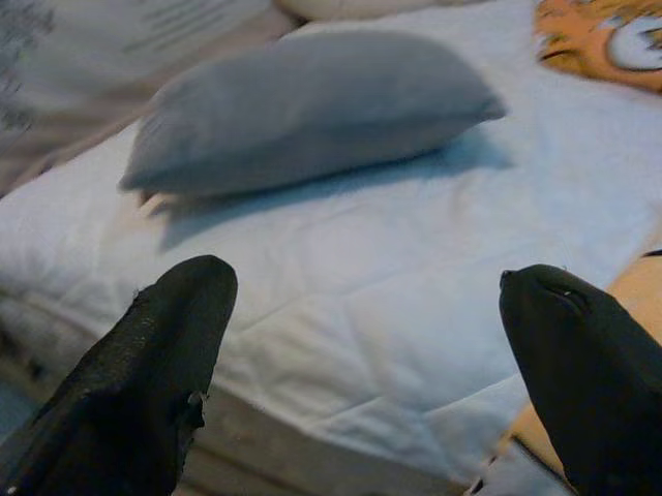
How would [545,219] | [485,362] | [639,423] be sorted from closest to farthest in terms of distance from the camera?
[639,423] < [485,362] < [545,219]

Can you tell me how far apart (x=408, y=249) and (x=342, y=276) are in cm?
7.0

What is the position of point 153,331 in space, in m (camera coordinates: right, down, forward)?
(-0.029, 0.013, 0.067)

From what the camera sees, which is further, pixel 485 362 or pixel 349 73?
pixel 349 73

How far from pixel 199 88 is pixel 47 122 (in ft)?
1.720

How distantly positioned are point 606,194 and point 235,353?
0.402 metres

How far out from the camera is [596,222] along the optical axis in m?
0.391

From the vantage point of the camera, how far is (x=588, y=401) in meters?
0.070

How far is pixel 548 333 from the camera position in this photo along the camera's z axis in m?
0.081

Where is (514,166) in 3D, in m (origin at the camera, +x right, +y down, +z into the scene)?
(0.206, -0.094, 0.484)

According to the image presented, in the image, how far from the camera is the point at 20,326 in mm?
660

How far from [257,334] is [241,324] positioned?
0.021 meters

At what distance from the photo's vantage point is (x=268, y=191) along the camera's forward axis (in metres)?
0.528

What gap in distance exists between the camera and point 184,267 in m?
0.089

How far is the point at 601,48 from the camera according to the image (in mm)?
619

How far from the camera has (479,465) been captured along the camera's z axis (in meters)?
0.327

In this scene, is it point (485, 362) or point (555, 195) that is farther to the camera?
point (555, 195)

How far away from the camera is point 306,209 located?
49.1 centimetres

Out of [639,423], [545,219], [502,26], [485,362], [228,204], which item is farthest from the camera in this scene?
[502,26]

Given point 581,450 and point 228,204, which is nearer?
point 581,450

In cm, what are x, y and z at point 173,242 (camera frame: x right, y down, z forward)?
(-19.7, -0.8, 51.3)

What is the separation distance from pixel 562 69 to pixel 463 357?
0.551m

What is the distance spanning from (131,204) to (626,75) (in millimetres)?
714
